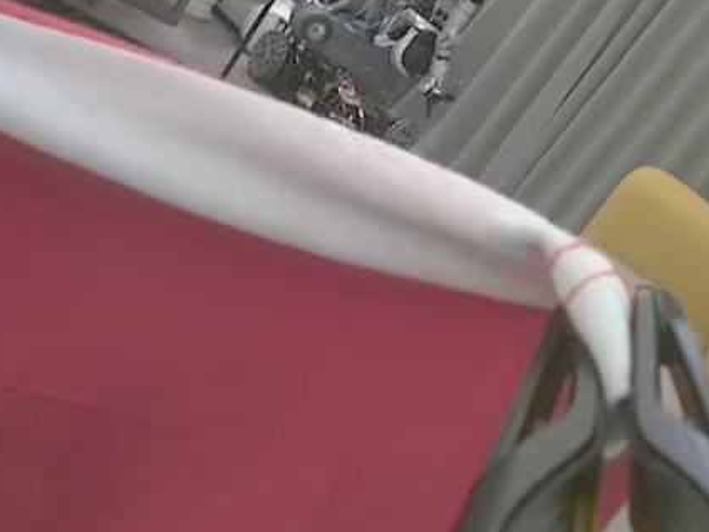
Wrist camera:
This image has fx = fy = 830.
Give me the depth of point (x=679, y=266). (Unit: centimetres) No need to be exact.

Approx. 260cm

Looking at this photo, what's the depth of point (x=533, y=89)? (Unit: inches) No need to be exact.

Approx. 146in

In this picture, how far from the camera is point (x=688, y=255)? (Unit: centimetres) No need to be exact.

Approx. 260cm

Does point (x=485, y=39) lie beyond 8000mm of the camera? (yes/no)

No

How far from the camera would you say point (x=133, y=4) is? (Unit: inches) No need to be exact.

Approx. 131in

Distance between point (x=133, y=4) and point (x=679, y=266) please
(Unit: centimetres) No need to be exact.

Approx. 218cm

